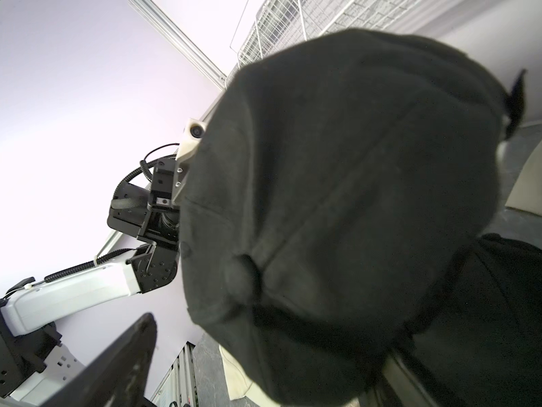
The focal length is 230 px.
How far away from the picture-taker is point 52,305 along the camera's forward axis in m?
0.290

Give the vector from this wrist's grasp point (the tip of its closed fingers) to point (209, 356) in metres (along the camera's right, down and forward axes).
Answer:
(-0.161, 0.337, 0.519)

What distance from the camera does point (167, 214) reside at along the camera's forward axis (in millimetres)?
271

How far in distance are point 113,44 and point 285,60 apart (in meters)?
0.811

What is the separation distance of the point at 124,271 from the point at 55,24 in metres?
0.696

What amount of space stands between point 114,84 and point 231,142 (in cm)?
76.7

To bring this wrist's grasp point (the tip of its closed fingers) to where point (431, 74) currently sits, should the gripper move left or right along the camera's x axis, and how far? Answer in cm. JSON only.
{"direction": "right", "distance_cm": 5.3}

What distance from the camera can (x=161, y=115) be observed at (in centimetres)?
68.4

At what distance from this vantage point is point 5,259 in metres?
0.538

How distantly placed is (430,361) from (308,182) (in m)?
0.216

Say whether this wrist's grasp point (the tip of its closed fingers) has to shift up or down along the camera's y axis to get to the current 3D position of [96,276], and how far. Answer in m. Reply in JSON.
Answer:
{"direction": "down", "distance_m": 0.046}

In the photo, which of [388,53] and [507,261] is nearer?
[388,53]

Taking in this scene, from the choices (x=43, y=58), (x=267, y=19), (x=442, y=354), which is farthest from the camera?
(x=43, y=58)

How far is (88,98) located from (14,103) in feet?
0.541

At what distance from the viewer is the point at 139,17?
641 mm

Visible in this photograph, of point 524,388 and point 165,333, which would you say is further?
point 165,333

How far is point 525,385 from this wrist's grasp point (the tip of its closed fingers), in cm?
20.0

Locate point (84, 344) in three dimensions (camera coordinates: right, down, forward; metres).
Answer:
(-0.556, 0.389, 0.643)

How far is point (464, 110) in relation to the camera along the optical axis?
0.215 feet

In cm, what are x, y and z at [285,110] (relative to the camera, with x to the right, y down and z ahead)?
(0.4, -2.7, 7.1)

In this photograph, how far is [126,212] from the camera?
0.301m

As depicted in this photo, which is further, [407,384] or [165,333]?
[165,333]

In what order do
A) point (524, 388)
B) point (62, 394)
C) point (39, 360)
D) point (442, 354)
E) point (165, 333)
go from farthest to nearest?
point (165, 333) → point (39, 360) → point (442, 354) → point (524, 388) → point (62, 394)

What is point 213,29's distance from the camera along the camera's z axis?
1.898 ft

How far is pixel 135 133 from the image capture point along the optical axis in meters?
0.655

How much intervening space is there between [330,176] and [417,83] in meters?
0.033

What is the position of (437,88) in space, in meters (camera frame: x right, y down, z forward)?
(0.046, -0.030, 0.066)
